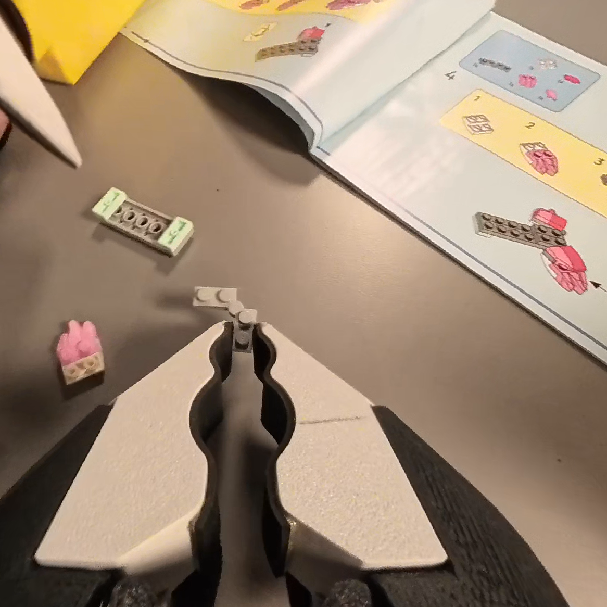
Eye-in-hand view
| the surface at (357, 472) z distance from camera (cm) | 8 |
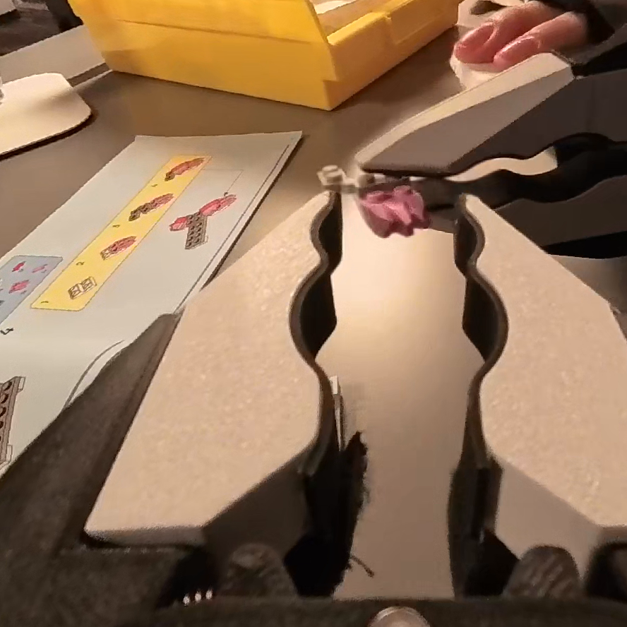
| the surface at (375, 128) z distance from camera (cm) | 36 |
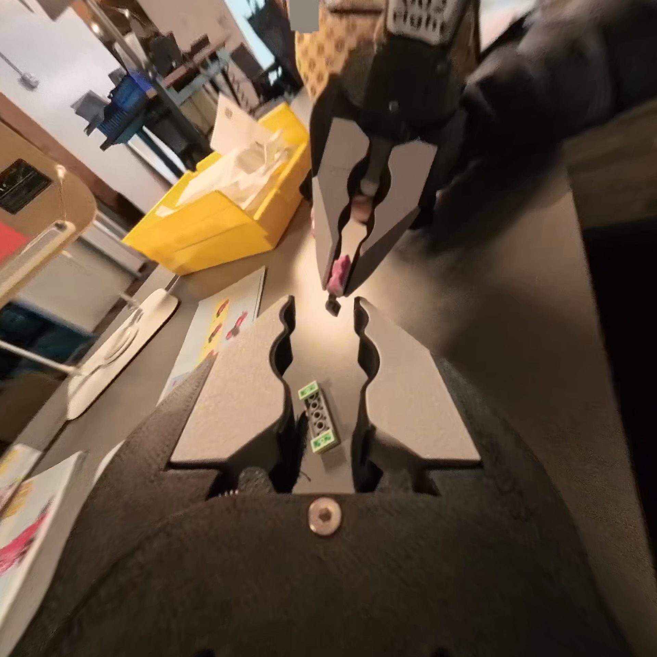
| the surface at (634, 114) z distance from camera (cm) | 109 |
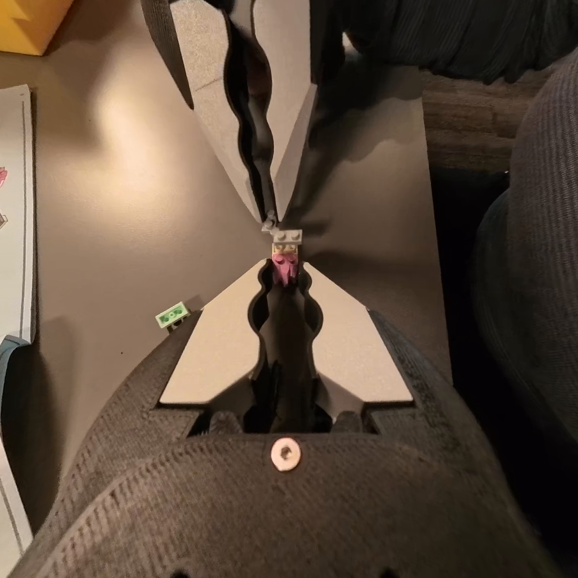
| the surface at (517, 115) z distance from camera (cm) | 117 |
